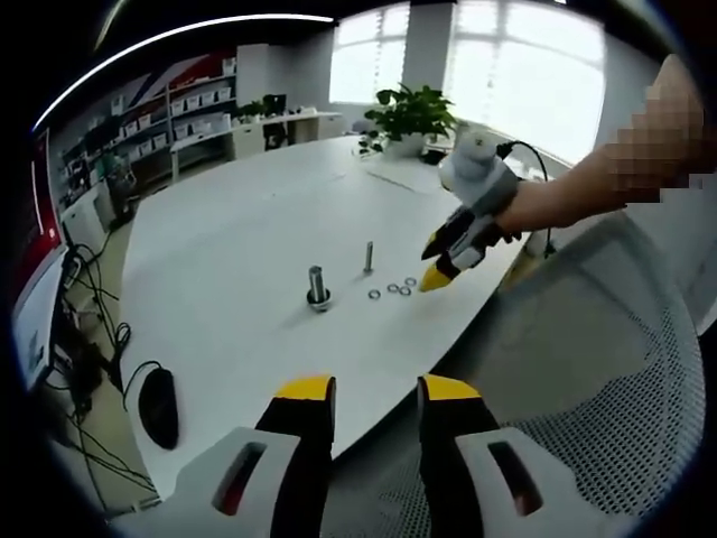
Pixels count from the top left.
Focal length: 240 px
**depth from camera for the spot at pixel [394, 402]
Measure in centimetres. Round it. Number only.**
24

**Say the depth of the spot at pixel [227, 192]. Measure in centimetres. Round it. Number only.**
62

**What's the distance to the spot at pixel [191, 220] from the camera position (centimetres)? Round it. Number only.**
49

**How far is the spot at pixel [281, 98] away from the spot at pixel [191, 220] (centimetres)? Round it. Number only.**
359

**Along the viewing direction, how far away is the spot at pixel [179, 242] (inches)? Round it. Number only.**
17

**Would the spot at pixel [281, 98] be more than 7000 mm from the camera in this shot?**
no

